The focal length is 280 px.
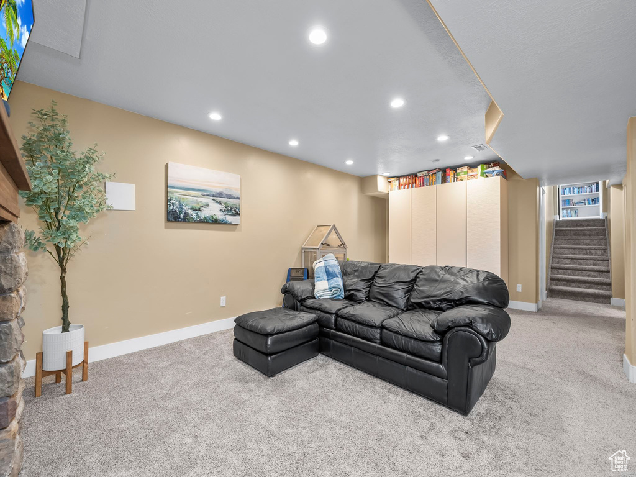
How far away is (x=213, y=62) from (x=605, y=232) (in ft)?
27.4

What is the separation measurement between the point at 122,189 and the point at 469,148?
4.28 m

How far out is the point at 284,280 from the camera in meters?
4.30

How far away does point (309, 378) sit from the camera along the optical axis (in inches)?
90.3

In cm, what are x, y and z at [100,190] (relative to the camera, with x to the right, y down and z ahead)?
(-193, -43, 252)

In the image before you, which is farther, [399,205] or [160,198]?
[399,205]

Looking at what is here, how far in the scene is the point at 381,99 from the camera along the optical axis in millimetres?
2580

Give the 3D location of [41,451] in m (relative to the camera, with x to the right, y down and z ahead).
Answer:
(-1.46, 1.13, 1.50)

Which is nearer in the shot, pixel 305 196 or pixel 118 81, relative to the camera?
pixel 118 81

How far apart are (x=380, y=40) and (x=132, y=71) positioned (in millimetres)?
1865

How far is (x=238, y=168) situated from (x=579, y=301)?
657 centimetres

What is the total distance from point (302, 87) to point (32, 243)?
7.81ft

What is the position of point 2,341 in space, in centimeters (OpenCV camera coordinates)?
(-125, 41, 112)

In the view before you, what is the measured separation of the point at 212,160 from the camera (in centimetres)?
350

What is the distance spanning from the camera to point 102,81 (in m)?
2.33

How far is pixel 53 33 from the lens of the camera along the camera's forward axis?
1.75 metres

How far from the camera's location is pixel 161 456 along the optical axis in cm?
147

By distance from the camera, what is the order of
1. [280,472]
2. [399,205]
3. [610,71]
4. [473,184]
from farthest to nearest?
[399,205] → [473,184] → [610,71] → [280,472]

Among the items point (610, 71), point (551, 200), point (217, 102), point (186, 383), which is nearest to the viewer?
point (610, 71)

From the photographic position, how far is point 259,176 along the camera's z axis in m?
3.98

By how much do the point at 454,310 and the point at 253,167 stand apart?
3.03m

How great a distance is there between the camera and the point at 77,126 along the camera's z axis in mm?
2561

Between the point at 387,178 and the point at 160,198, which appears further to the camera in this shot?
the point at 387,178
